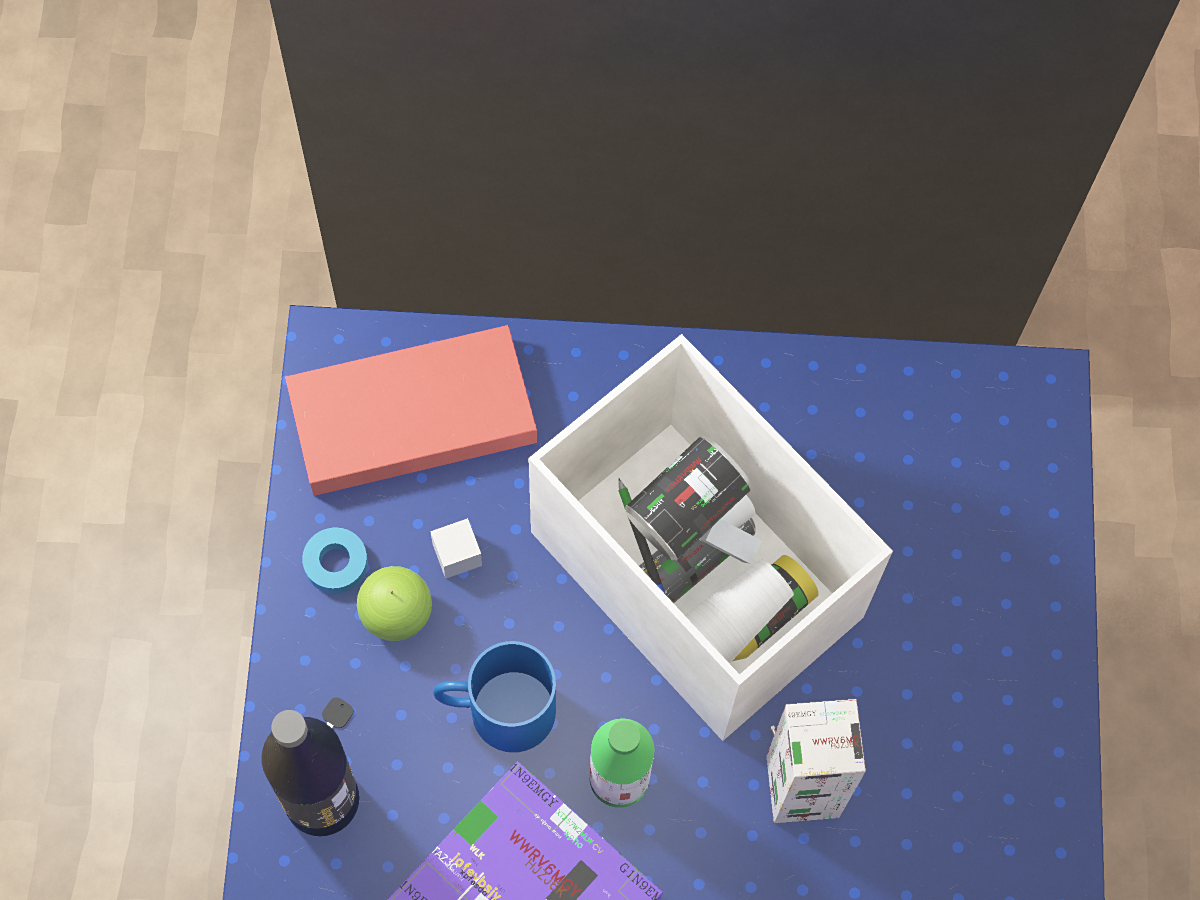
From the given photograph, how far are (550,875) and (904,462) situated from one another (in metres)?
0.593

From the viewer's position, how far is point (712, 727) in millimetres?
2288

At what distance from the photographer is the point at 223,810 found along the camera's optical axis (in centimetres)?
295.5

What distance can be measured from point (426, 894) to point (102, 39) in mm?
1696

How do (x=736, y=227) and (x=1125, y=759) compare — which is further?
(x=1125, y=759)

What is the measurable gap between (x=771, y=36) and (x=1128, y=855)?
50.47 inches

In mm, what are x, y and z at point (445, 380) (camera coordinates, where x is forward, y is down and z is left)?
(2387, -74, 165)

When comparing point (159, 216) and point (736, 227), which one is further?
point (159, 216)

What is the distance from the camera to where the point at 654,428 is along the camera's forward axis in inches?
93.60

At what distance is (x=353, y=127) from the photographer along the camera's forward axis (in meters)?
2.506

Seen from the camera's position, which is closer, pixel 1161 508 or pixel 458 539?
pixel 458 539

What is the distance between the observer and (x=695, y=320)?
2.941 meters

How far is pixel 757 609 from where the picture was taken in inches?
87.46

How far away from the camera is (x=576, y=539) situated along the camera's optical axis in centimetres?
222.5

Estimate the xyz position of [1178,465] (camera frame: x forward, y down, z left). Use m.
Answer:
(3.155, 0.022, -0.816)

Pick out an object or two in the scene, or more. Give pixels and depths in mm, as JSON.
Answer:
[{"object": "cube", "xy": [456, 548], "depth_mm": 2317}, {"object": "block", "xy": [732, 541], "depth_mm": 2254}]

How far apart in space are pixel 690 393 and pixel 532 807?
1.469 ft

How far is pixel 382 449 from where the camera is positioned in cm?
235.7
